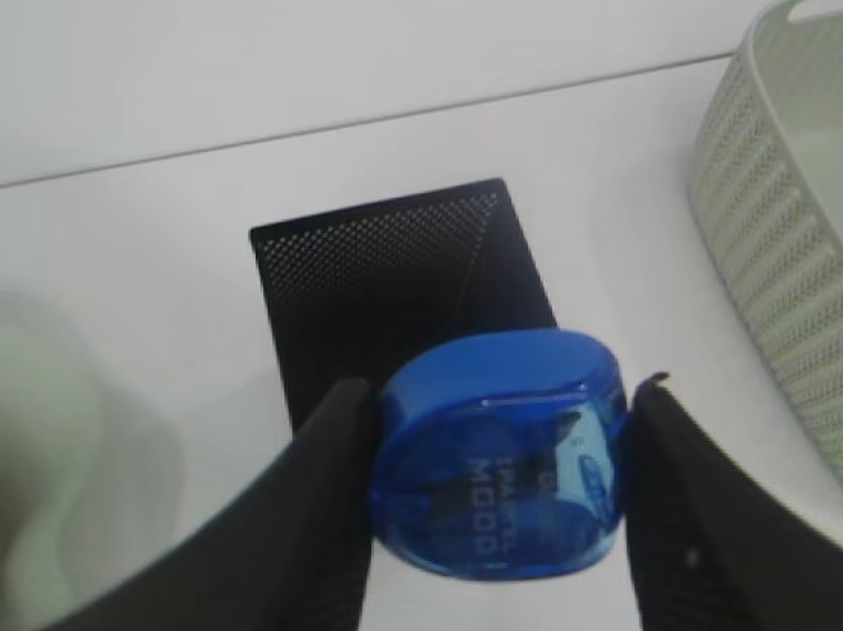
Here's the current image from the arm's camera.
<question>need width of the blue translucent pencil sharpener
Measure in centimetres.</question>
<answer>3.3</answer>
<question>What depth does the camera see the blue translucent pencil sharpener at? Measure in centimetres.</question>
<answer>10.2</answer>
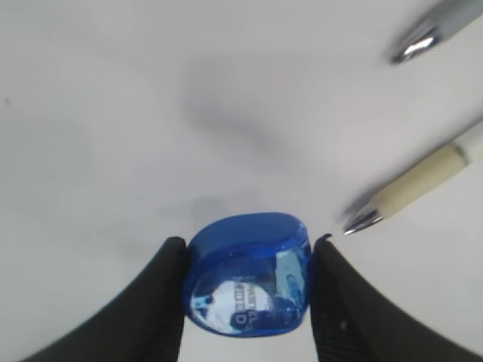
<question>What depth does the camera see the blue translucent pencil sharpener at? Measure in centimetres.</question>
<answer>10.2</answer>
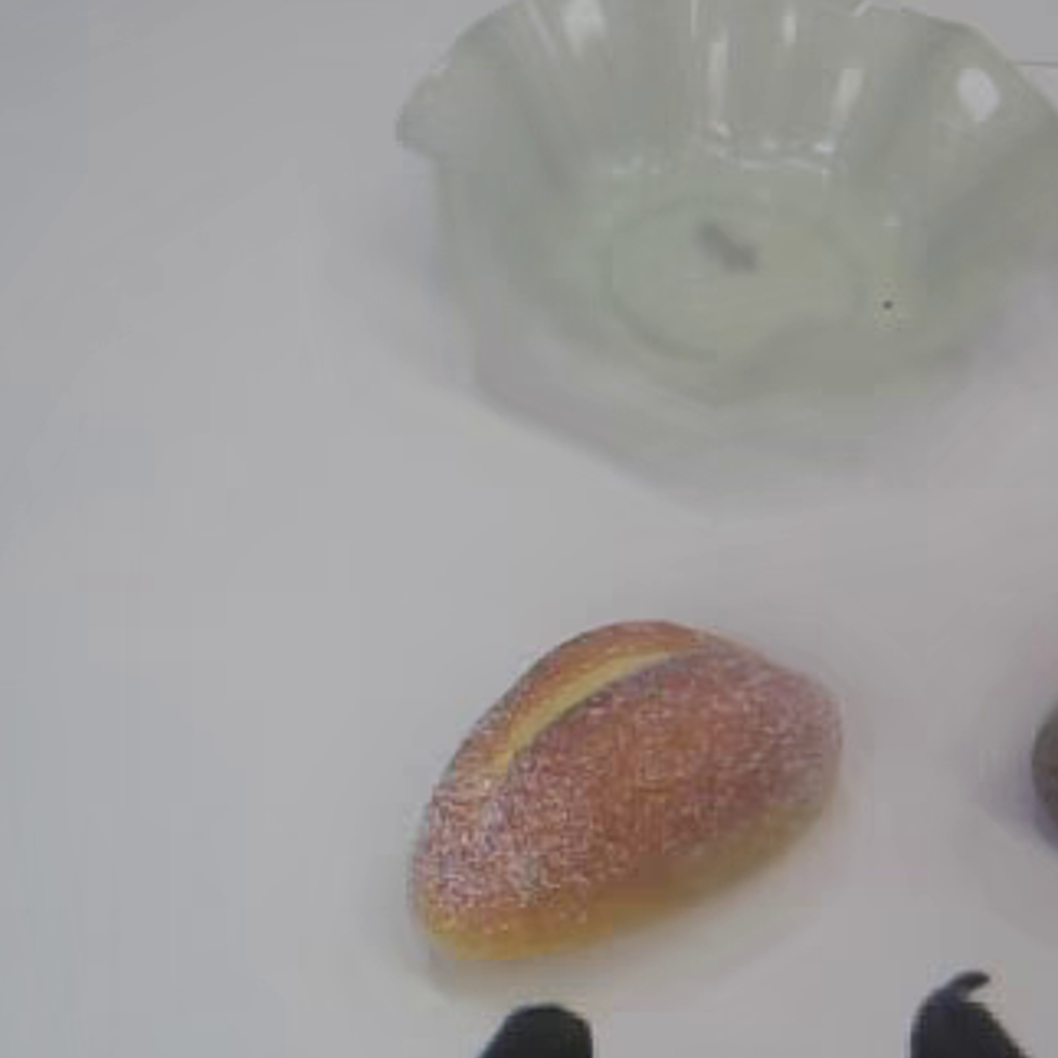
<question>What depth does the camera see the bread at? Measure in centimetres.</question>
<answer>35.7</answer>
